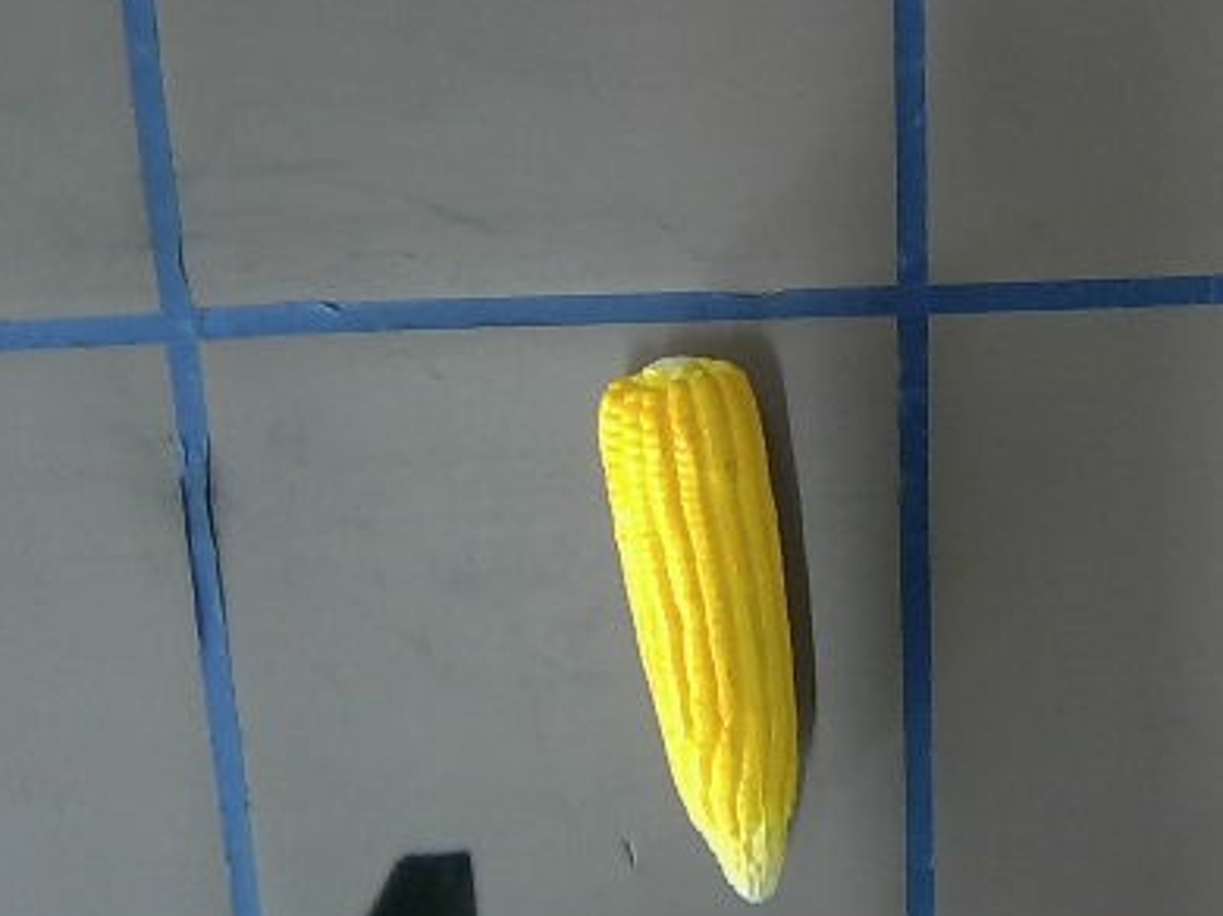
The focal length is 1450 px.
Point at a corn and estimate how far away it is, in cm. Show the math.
Position in the image: (678, 425)
Edge pixels: (637, 643), (785, 618)
Apparent size = √((785 - 637)² + (643 - 618)²) = 150 px
Real size ≈ 4.7 cm
Depth = focal length × real size / apparent size = 1450 × 4.7 / 150 = 45.4 cm
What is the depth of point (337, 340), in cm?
47.3
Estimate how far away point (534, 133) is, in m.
0.460
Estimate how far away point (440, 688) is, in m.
0.498
